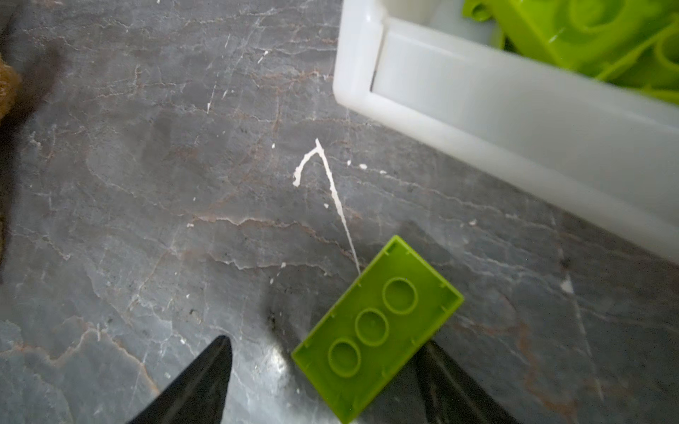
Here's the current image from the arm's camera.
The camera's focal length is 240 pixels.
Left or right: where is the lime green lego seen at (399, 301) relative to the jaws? right
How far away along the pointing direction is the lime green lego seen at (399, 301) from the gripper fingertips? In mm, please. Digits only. 6
